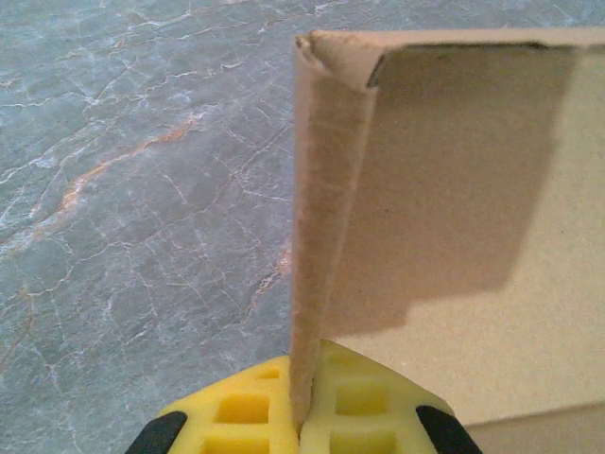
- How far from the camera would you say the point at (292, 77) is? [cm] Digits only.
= 23.8
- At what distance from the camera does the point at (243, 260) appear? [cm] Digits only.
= 17.5
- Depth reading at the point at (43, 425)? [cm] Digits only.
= 13.6
